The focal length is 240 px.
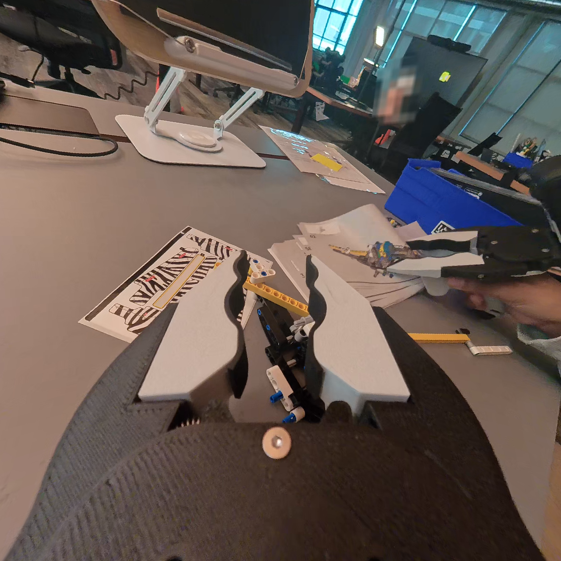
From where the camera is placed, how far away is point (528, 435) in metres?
0.226

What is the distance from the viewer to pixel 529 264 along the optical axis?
0.814 feet

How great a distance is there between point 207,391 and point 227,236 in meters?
0.236

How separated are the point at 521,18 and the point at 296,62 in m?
7.552

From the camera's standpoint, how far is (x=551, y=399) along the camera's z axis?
271 mm

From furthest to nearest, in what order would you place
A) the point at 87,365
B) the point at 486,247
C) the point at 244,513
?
the point at 486,247 > the point at 87,365 > the point at 244,513

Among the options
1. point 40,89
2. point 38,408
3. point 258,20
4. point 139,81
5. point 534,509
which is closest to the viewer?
point 38,408

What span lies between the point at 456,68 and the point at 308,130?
304.5cm

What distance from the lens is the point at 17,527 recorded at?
0.331 ft

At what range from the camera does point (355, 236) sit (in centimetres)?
36.2

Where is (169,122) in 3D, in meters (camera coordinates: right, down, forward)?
(-0.208, -0.297, 0.449)

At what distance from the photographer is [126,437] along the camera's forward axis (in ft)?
0.179

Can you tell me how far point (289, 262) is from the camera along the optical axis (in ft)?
0.941

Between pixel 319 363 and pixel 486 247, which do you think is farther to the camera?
pixel 486 247

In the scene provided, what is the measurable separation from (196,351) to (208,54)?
0.339 metres

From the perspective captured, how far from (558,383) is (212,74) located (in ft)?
1.881

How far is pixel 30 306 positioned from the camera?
0.161m

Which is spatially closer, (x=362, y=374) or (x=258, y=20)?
(x=362, y=374)

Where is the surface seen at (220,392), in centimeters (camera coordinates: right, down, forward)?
(-1.7, 3.2, 6.8)

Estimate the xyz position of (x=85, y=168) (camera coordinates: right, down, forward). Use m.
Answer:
(-0.229, -0.131, 0.282)

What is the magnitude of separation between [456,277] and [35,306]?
386 mm

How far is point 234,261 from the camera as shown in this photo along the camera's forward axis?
0.121 m

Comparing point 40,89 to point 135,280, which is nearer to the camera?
point 135,280
